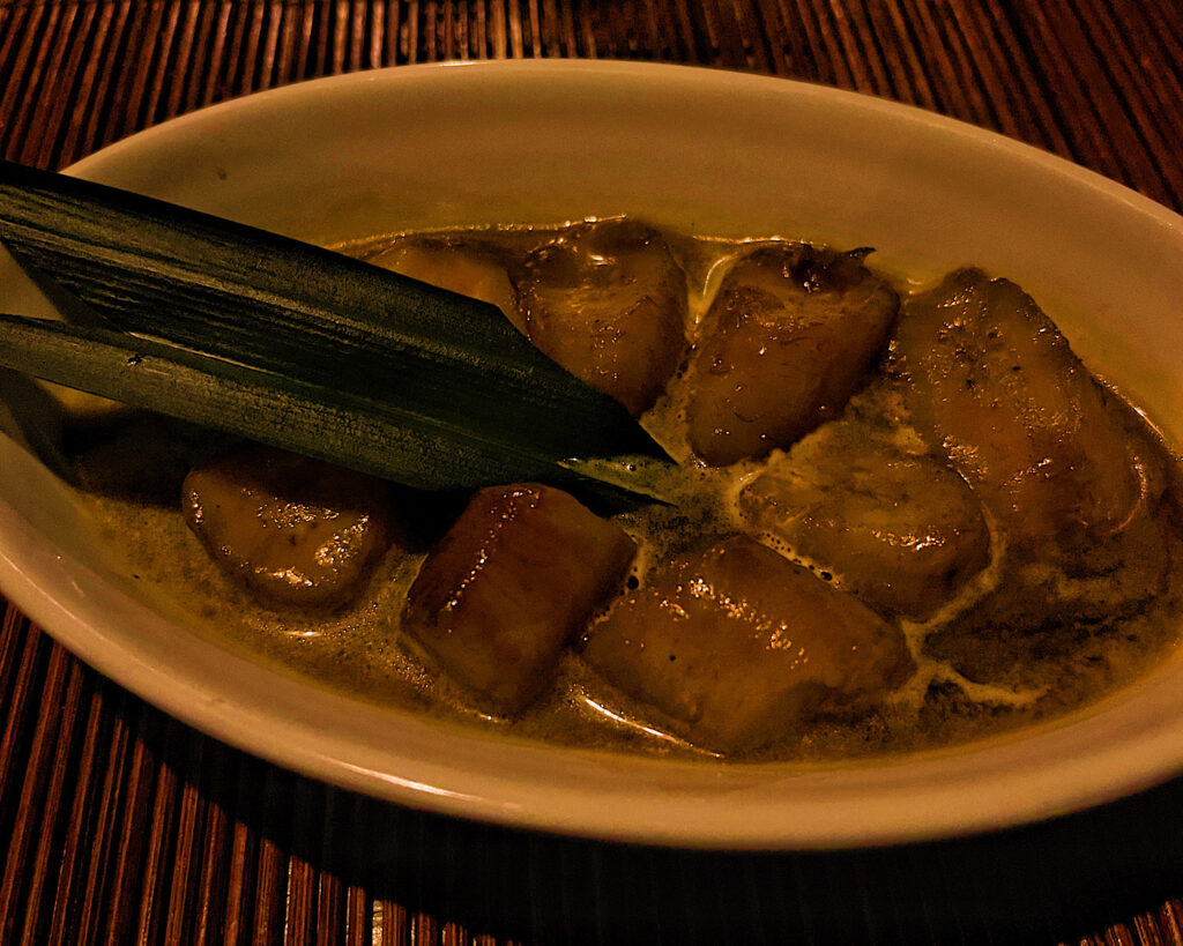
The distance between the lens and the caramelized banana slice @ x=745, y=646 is 6 in.
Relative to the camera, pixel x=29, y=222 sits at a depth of 7 in.
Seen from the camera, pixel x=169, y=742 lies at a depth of 7 in.
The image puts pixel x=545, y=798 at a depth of 5 in.
